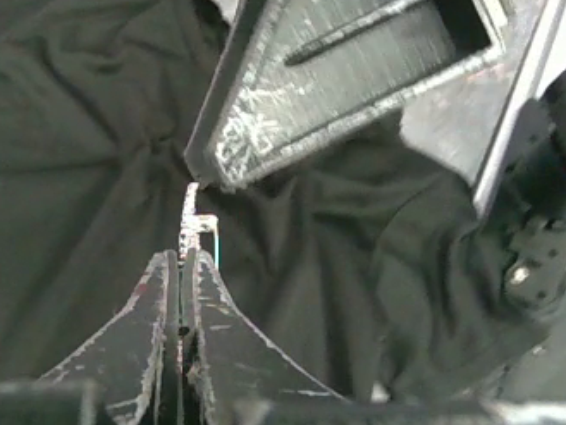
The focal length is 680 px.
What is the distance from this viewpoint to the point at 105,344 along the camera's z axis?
0.301 feet

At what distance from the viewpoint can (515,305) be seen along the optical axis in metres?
0.505

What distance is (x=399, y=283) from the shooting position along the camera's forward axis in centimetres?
49.8

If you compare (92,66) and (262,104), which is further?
(92,66)

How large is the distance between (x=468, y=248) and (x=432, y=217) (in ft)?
0.112

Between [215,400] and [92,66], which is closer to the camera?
[215,400]

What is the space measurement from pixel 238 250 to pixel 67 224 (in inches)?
4.68

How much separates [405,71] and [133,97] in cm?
35.0

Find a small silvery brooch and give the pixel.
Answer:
[195, 224]

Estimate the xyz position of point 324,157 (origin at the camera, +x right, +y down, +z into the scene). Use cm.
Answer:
(3.1, -4.3, 53.2)

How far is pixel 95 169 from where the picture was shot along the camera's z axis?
0.473 m

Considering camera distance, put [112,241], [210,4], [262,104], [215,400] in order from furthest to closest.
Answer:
[210,4] → [112,241] → [262,104] → [215,400]

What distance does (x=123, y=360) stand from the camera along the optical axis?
8.7cm

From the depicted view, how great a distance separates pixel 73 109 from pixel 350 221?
22.4 centimetres

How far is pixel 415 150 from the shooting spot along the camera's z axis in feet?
1.816

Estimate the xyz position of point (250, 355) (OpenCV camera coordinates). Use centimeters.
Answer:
(-0.5, 1.9, 9.1)

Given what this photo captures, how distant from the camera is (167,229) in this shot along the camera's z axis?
470mm

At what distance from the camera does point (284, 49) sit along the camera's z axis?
0.183 meters
